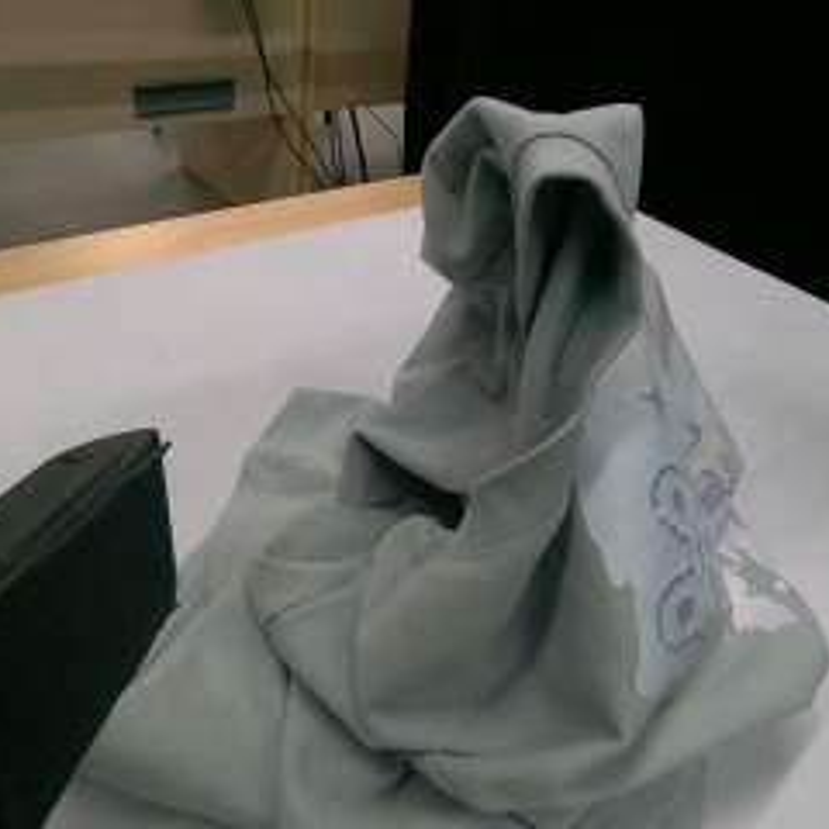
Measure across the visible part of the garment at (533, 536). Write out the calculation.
Actual size ≈ 24.4 cm
Edges: (288, 402), (812, 689)
Size in the image = sqrt((812 - 288)^2 + (689 - 402)^2) = 597 px
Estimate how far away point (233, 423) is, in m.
0.36
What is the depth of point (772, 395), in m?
0.45
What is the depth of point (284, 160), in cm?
162.5
